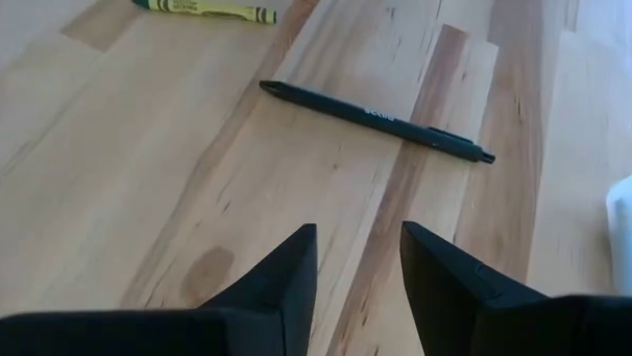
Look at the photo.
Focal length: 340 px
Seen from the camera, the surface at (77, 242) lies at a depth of 161 mm.
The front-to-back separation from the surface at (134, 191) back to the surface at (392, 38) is 60 mm.
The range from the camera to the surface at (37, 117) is 182 mm.
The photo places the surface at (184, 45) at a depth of 210 mm.
